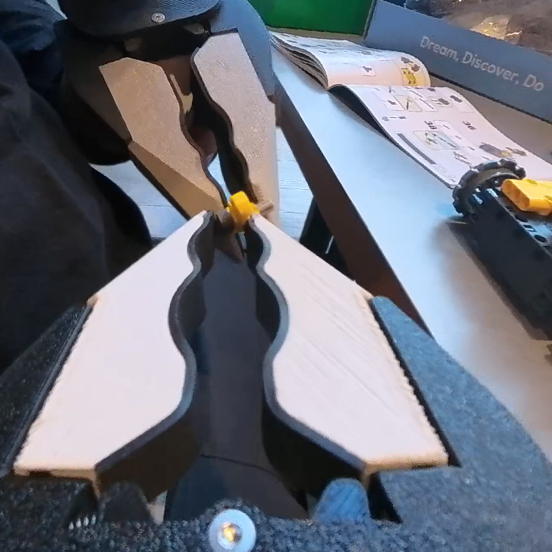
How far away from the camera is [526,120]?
462 millimetres

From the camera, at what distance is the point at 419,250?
240mm

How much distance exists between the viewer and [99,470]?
0.201ft

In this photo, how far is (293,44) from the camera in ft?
1.546

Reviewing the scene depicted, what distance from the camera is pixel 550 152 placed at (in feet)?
1.309

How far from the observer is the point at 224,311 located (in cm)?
29.5

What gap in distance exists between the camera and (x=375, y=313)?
0.316 ft

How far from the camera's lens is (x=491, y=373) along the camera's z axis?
184 millimetres

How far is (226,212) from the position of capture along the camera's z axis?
0.510 feet
